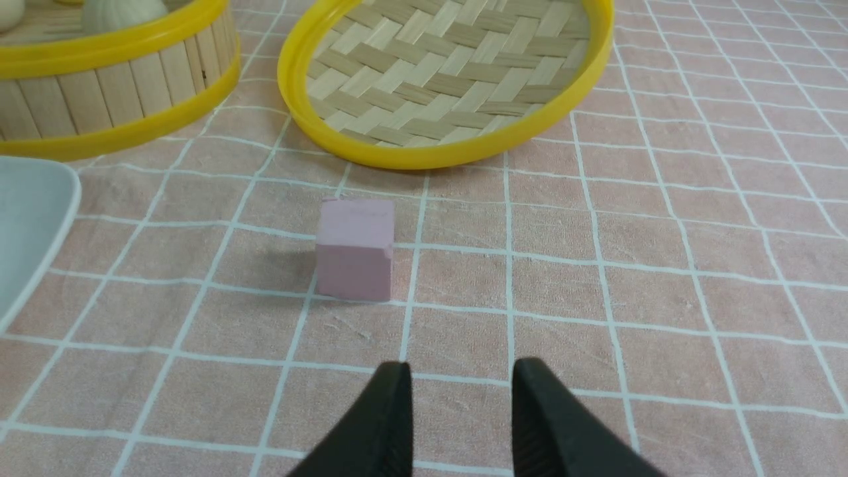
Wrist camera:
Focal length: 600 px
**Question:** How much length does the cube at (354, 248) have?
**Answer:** 4.7 cm.

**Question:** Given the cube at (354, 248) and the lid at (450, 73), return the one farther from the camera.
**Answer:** The lid.

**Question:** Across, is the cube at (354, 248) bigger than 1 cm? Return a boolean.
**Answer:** True

